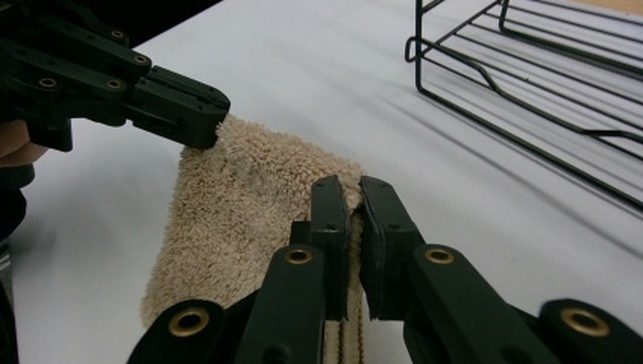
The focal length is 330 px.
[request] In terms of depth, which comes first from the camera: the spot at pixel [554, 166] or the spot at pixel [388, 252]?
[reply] the spot at pixel [388, 252]
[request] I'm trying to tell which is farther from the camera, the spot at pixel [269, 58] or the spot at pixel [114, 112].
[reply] the spot at pixel [269, 58]
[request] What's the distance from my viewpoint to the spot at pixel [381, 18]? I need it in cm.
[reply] 34.8 cm
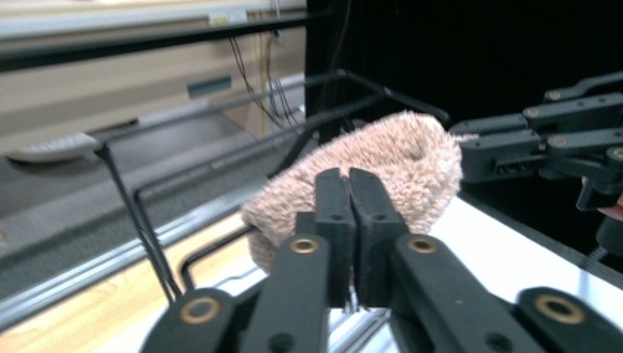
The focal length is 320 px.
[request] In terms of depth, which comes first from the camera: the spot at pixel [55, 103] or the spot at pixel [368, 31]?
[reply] the spot at pixel [55, 103]
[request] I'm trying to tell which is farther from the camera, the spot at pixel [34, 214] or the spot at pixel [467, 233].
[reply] the spot at pixel [34, 214]
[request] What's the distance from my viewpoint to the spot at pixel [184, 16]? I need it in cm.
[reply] 116.1 cm
